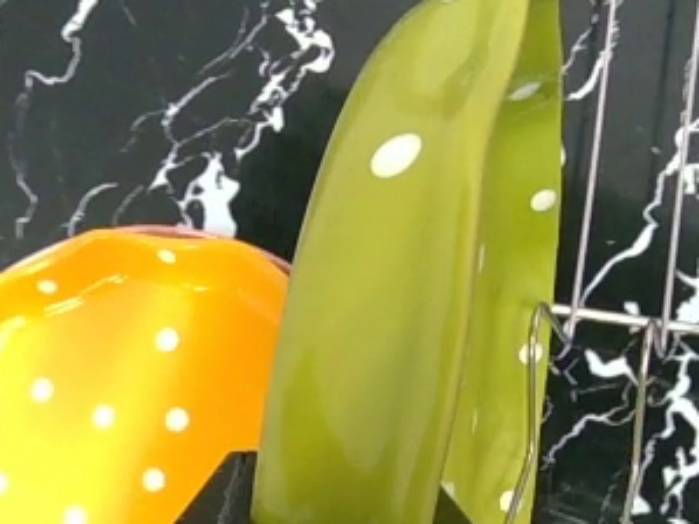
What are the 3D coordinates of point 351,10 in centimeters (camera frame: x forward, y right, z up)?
(37.3, 0.1, 9.8)

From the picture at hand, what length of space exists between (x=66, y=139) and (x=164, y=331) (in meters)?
0.110

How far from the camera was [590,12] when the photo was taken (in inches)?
14.27

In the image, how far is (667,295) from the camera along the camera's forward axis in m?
0.331

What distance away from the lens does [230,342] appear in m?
0.300

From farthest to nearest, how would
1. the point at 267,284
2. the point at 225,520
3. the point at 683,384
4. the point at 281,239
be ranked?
the point at 281,239 > the point at 683,384 > the point at 267,284 > the point at 225,520

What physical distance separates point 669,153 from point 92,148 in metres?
0.222

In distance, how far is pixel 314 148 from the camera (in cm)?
36.0

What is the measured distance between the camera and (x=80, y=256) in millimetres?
306

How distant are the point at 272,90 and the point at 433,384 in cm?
28.0

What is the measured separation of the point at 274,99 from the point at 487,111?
255 mm

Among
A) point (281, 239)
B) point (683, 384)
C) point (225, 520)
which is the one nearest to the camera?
point (225, 520)

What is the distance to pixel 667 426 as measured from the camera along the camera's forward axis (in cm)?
32.1

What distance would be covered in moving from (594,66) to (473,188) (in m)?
0.265

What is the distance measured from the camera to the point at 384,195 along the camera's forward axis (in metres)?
0.113

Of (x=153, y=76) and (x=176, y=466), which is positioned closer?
(x=176, y=466)

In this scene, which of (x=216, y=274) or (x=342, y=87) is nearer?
(x=216, y=274)

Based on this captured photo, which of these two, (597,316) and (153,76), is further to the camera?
(153,76)

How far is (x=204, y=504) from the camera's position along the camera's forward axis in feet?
0.381

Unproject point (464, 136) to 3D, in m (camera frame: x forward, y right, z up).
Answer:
(0.115, 0.014, 0.015)

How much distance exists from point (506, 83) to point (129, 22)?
0.949 feet

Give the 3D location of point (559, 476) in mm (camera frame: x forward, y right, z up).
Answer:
(320, 75, -76)

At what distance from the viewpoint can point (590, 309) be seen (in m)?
0.334
